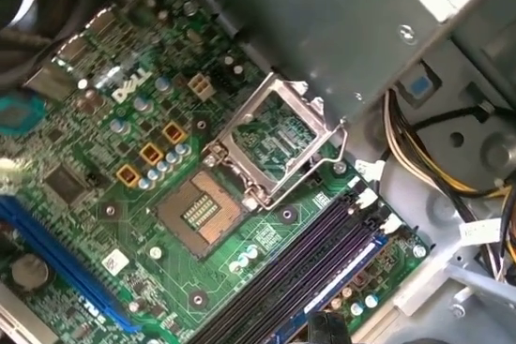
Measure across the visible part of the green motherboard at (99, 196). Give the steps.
Real span ≈ 15.4 cm
Edge pixels: (32, 131), (217, 309)
Span in the image = √((217 − 32)² + (309 − 131)²) = 257 px
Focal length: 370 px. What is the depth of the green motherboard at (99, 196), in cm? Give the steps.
Distance from the camera = focal length × real span / span in the image = 370 × 15.4 / 257 = 22.2 cm
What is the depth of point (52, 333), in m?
0.22
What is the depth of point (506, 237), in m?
0.20
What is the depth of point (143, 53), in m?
0.22
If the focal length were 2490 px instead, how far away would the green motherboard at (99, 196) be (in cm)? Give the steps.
Distance from the camera = focal length × real span / span in the image = 2490 × 15.4 / 257 = 149.2 cm
